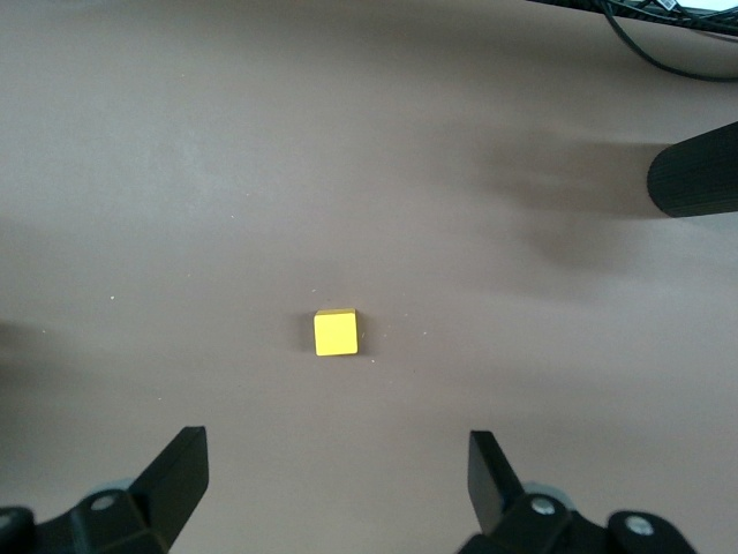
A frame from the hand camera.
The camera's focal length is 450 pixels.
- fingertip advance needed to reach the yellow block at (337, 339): 37 cm
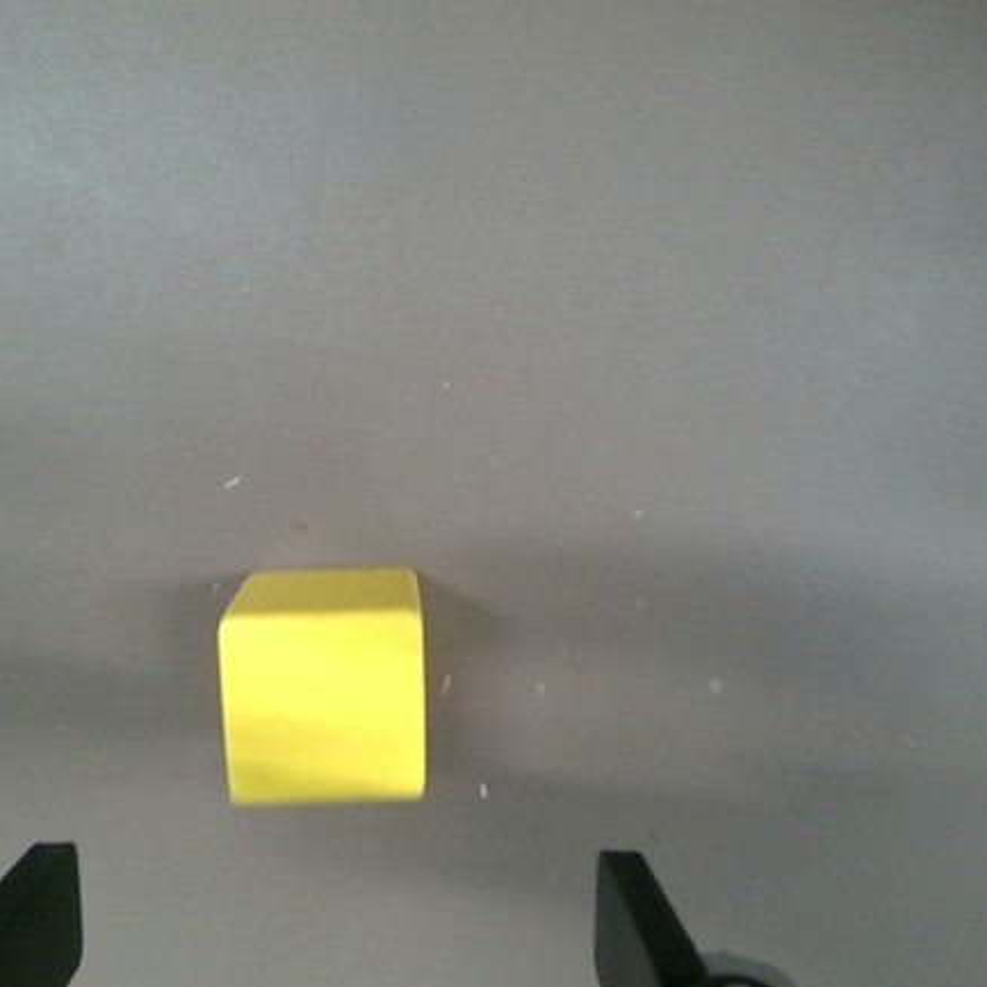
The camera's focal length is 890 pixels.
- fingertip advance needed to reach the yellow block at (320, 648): 5 cm
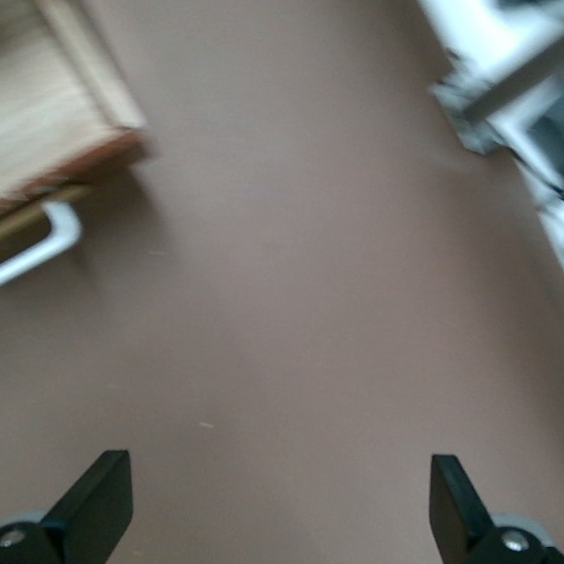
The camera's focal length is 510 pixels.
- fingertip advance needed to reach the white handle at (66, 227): 25 cm
